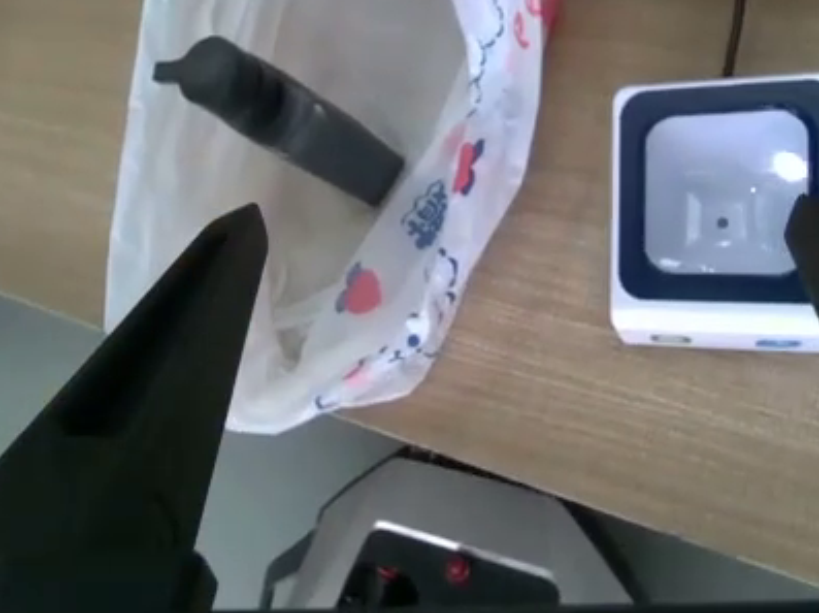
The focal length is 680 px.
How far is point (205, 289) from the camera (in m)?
0.094
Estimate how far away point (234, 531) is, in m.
1.221
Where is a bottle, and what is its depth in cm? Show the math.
Pixel: (263, 104)
Edges: (262, 144), (300, 83)
Span in pixels = √((300 − 262)² + (144 − 83)²) = 72 px
Physical span ≈ 3.4 cm
Depth = focal length × physical span / span in pixels = 680 × 3.4 / 72 = 32.1 cm
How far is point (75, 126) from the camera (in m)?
0.506
